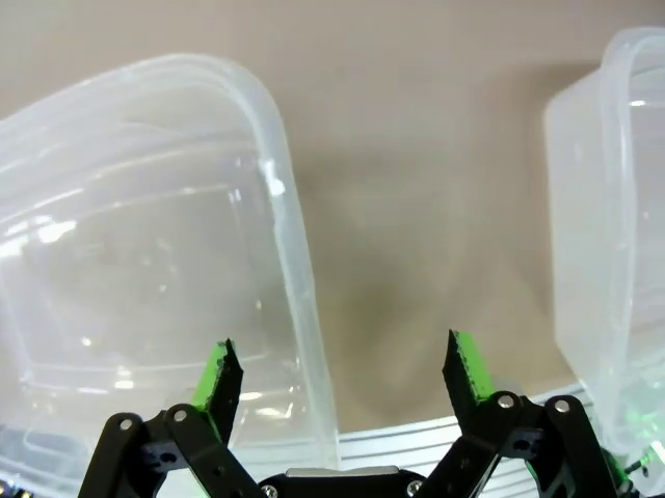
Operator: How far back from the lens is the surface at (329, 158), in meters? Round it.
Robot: 0.20 meters.
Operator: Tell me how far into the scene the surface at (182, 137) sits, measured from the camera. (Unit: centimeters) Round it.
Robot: 20 centimeters.
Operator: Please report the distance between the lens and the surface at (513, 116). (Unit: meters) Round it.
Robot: 0.19 meters.
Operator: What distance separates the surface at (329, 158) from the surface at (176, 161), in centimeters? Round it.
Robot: 9 centimeters.
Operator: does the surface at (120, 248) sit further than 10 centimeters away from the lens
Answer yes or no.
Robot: Yes.
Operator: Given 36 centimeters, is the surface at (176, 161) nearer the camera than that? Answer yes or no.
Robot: Yes.
